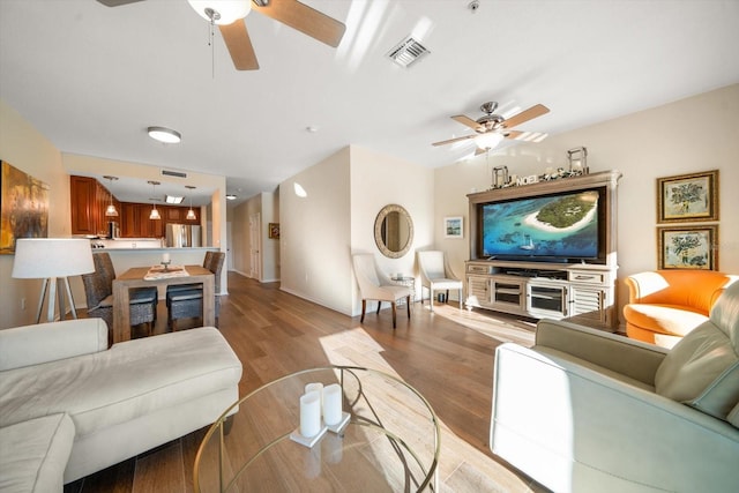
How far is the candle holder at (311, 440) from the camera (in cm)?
101.9
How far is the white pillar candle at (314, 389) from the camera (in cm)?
111.3
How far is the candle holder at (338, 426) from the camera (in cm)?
110.4
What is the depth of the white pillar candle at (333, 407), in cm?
109.3
